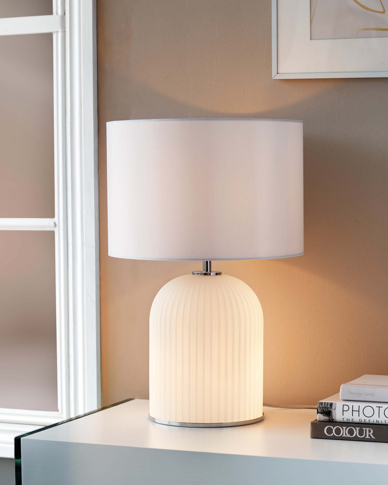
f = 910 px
Question: How much distance separates the camera from the chrome ring at lamp base at (206, 424) (cm)? Just the number.
Answer: 140

Question: What's the biggest dimension of the chrome ring at lamp base at (206, 424) (cm)? Just the number.
Answer: 17

Question: Quick one: depth of the ribbed ceramic lamp base at (206, 353) (cm)? Just the number.
Answer: 140

Question: Longest side of the table lamp — how long (cm)? Just the number.
Answer: 46

